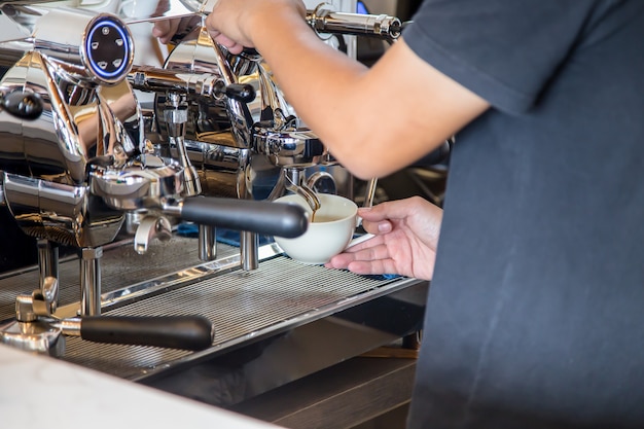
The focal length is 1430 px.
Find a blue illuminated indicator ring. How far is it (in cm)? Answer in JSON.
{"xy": [108, 49], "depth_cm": 138.0}
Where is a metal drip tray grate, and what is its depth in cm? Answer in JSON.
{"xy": [233, 312], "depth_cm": 153.9}
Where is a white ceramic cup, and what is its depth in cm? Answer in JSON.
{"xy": [321, 229], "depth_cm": 159.8}
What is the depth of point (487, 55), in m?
1.163
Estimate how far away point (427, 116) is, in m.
1.195
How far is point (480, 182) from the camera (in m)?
1.251
